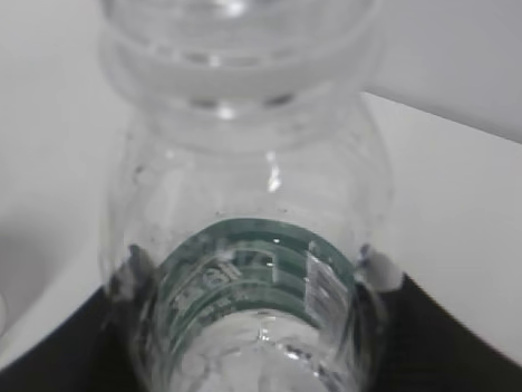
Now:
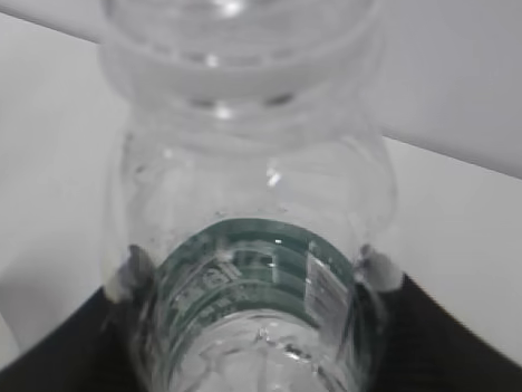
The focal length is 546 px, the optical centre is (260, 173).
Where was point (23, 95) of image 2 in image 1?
[15, 47]
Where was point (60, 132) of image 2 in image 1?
[52, 86]
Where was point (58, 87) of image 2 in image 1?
[51, 40]
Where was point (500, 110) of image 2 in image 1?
[513, 73]
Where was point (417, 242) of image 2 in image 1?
[421, 209]
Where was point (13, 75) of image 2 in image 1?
[5, 26]
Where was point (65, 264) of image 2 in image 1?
[54, 220]
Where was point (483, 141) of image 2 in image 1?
[493, 107]
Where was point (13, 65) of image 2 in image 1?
[5, 16]
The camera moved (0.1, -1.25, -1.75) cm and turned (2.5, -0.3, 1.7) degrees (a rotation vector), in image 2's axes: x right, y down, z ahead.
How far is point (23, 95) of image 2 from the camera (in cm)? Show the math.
In image 1: (15, 47)
Lens distortion: small
With the camera's turn undone = (15, 47) rotated by (-2.5, 0.3, -1.7) degrees = (17, 79)
Parallax in y = 79 - 95 = -16 px
Pixels from centre = 79 - 173 = -94 px
Depth = (focal length * move down - pixels from centre * move ahead) / parallax = (546 * (-1.25) - (-94) * (-1.75)) / (-16) = (-682.5 - 164.5) / (-16) = -847 / (-16) = 52.9 cm
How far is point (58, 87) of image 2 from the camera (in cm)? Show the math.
In image 1: (51, 40)
Lens distortion: small
With the camera's turn undone = (51, 40) rotated by (-2.5, 0.3, -1.7) degrees = (53, 71)
Parallax in y = 71 - 87 = -16 px
Pixels from centre = 71 - 173 = -102 px
Depth = (focal length * move down - pixels from centre * move ahead) / parallax = (546 * (-1.25) - (-102) * (-1.75)) / (-16) = (-682.5 - 178.5) / (-16) = -861 / (-16) = 53.8 cm
